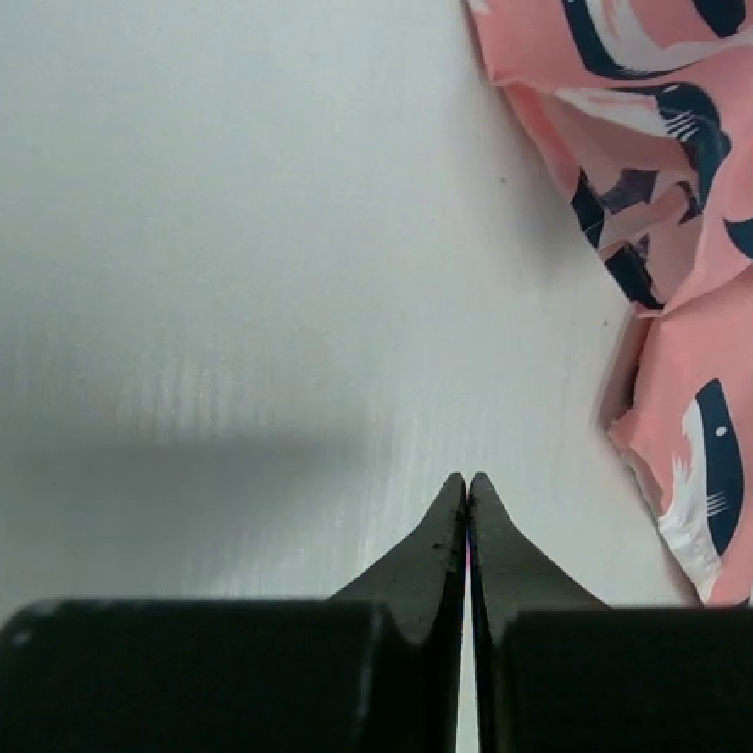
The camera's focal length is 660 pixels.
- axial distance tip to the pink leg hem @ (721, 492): 6.6cm
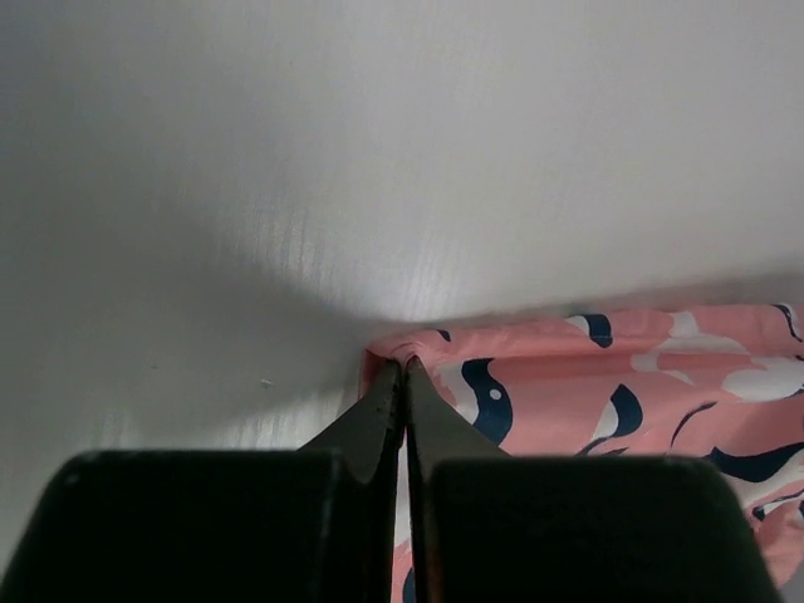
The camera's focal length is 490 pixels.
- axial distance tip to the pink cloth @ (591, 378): 1.3cm
